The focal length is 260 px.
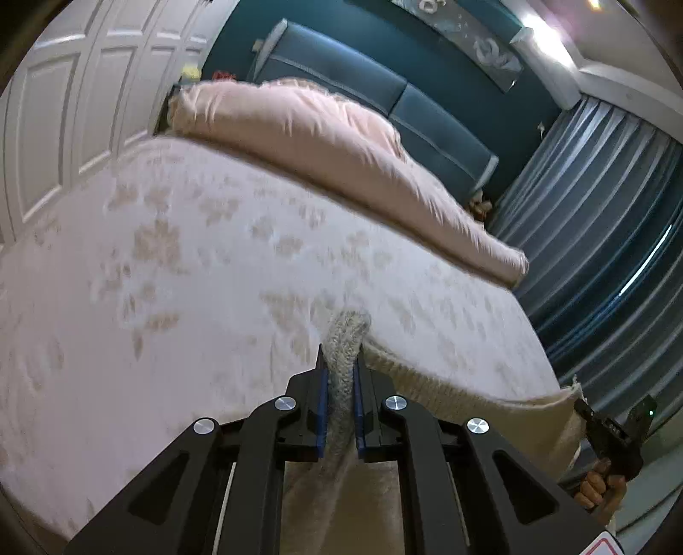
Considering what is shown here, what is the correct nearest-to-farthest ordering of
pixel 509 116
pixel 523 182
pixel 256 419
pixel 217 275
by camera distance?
1. pixel 256 419
2. pixel 217 275
3. pixel 509 116
4. pixel 523 182

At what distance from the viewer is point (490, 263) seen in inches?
43.39

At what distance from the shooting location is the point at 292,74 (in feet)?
3.901

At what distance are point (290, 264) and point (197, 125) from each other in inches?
20.73

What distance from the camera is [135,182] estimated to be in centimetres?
35.3

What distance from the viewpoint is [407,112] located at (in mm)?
1458

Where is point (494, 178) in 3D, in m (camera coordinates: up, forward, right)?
(0.960, 1.925, 1.333)

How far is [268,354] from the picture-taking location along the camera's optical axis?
0.314 metres

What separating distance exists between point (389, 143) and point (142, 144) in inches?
40.96

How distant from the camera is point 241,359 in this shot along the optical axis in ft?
0.947

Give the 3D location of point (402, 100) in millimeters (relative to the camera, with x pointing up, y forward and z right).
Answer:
(1237, 1402, 391)

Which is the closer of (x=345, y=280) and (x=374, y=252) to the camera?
(x=345, y=280)

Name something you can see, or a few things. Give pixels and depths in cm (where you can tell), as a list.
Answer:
- fuzzy beige garment (447, 388)
- bed (192, 256): 34.2 cm

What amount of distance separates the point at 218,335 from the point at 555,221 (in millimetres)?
2153

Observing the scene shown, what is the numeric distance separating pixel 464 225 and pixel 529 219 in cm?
130.9

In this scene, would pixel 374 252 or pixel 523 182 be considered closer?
pixel 374 252

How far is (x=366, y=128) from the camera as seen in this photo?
45.39 inches

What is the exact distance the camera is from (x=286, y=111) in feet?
2.085
